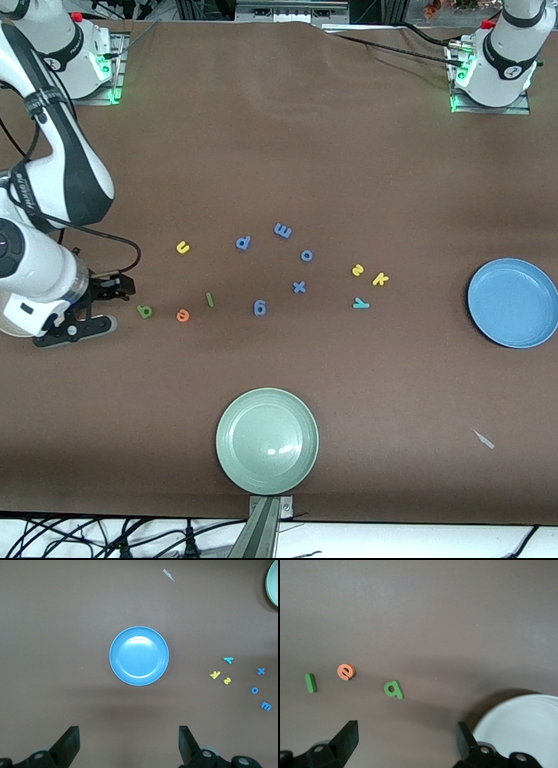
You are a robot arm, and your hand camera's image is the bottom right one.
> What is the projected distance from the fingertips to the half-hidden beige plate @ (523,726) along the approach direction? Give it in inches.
4.2 inches or so.
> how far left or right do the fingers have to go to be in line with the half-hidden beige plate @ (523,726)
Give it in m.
My estimate is 0.185 meters right.
